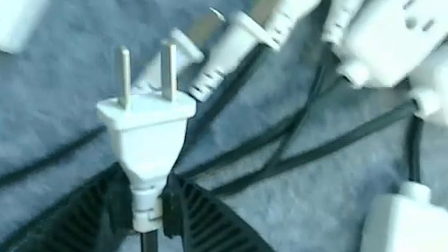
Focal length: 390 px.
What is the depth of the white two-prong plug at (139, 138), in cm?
11.6
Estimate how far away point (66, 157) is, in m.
0.173
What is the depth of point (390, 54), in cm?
16.3
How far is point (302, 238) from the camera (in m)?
0.182
